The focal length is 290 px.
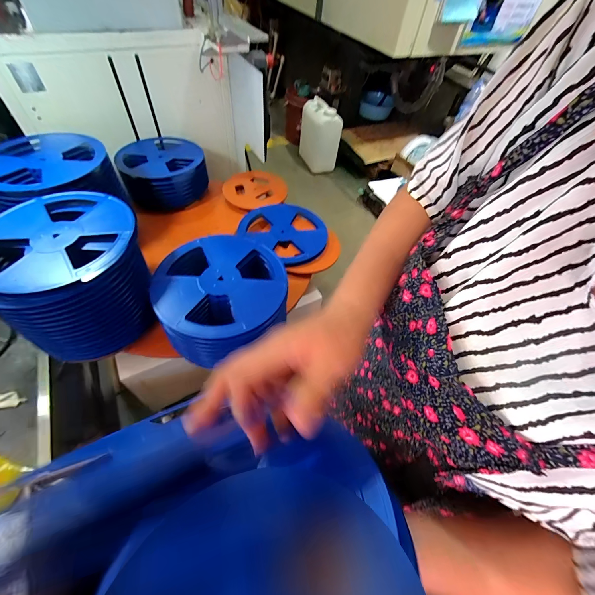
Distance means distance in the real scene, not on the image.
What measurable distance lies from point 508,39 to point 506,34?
0.040 metres

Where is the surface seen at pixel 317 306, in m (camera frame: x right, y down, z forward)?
(0.071, 0.032, 1.062)

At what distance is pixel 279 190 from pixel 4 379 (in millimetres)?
1052

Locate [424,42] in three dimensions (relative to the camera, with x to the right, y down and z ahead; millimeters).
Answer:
(644, -1287, 1489)

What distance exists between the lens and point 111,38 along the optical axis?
93.3 cm

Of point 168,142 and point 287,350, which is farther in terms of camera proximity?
point 168,142

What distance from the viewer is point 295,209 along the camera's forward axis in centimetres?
112.9

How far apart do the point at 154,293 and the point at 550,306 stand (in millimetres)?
699

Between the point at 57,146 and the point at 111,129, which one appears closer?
the point at 57,146

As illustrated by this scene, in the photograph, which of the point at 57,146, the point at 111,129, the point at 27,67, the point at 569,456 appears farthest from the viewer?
the point at 111,129

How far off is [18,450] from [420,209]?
3.279 ft

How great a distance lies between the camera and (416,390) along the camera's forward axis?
25.2cm

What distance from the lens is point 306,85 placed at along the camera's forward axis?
2.052 meters

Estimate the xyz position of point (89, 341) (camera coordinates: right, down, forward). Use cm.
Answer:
(-49.2, 10.5, 69.8)

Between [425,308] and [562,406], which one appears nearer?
[562,406]

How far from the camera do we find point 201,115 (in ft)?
3.884

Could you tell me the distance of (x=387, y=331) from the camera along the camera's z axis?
31.5 cm

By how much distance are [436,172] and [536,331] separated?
18.1cm

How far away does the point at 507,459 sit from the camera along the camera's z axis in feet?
0.639

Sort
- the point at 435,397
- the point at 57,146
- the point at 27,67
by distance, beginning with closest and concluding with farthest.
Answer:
the point at 435,397
the point at 57,146
the point at 27,67

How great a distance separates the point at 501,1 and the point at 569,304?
84.33 inches

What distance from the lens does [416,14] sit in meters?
1.358

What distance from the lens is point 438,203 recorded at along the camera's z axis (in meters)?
0.315
